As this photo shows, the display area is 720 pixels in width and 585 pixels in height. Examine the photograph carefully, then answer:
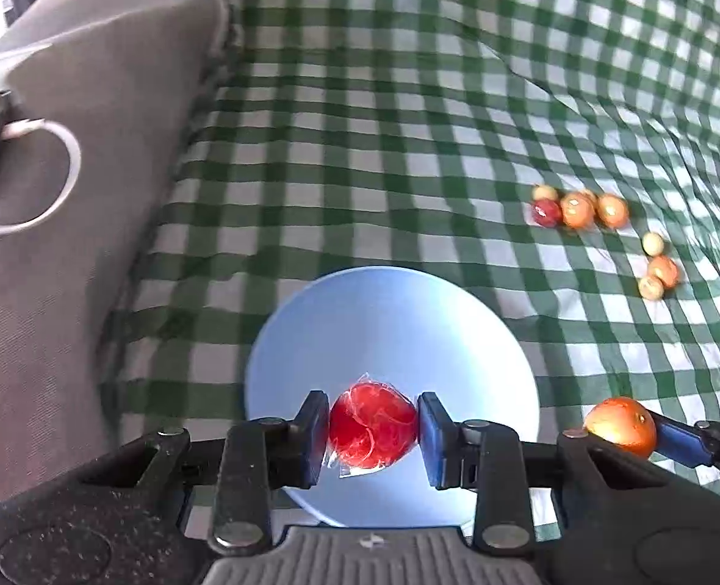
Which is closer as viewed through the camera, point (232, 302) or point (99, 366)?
point (99, 366)

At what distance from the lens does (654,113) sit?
0.600 metres

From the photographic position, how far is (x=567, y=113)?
1.794 ft

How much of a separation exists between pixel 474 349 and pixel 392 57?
415 mm

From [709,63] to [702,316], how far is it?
49.6cm

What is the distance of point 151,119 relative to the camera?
0.317 m

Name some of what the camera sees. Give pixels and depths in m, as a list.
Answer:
- green checked cloth [450,69]: 0.543 m
- blue plate [388,325]: 0.334 m
- plastic-wrapped red fruit [371,432]: 0.135 m
- grey cushion [53,252]: 0.203 m

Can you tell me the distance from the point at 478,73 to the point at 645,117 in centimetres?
30.5

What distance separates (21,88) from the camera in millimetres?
206

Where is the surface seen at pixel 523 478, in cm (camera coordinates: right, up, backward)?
(3.0, -3.5, -7.6)

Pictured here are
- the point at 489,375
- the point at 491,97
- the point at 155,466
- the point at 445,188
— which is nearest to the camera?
the point at 155,466

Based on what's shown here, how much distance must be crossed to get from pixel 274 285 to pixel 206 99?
264mm

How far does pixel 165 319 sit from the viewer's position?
0.306 metres

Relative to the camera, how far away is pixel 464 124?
0.505 meters

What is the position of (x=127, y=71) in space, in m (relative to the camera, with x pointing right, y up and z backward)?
(-0.176, 0.165, -0.280)

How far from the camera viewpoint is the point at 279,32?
522mm

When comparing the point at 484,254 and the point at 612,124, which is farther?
the point at 612,124

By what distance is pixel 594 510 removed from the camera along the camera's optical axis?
2.42 inches
